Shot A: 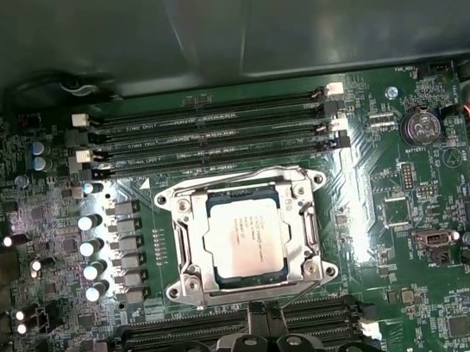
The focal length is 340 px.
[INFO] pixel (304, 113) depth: 0.202 metres
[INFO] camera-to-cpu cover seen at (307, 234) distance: 0.199 metres
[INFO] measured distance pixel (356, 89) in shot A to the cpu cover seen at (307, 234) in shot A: 0.093 metres
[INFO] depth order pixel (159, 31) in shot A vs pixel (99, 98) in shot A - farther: pixel (99, 98) in shot A
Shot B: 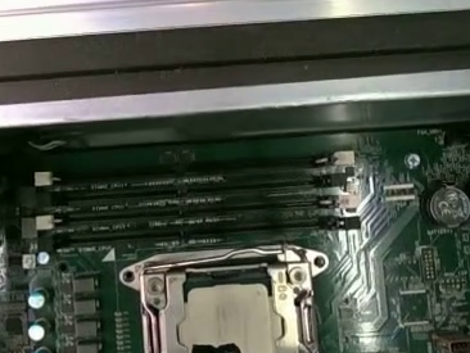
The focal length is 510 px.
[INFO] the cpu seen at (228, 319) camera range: 0.246 metres
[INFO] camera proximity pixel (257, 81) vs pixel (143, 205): pixel (257, 81)
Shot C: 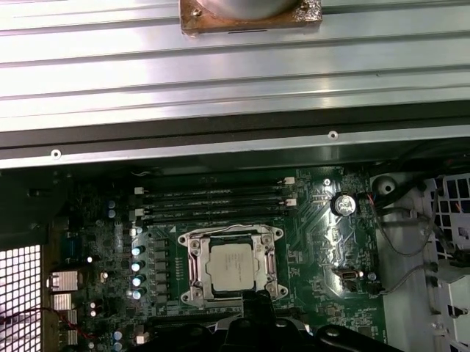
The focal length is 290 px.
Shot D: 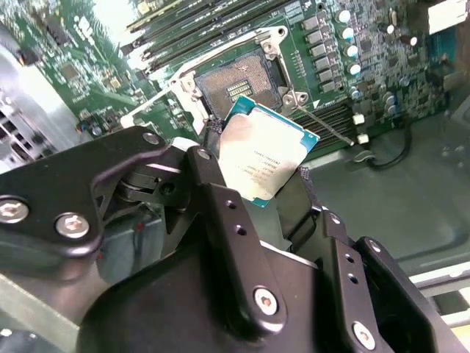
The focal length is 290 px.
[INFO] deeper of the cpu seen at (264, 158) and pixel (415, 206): pixel (415, 206)
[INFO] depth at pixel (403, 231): 0.189 metres
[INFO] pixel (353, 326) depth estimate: 0.070 metres
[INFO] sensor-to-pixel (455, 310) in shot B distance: 0.269 metres
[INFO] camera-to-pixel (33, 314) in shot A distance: 0.196 metres
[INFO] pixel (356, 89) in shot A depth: 0.206 metres
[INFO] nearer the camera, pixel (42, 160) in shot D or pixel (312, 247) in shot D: pixel (42, 160) in shot D
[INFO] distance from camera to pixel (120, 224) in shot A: 0.197 metres
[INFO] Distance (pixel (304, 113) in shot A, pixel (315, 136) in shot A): 0.015 metres
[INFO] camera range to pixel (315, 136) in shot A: 0.202 metres
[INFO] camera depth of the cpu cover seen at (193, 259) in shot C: 0.277 metres
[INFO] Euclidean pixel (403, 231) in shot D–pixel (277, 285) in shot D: 0.157 metres
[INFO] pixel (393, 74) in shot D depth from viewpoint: 0.237 metres
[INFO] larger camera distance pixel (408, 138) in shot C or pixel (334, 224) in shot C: pixel (334, 224) in shot C
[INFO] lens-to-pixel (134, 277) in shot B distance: 0.249 metres
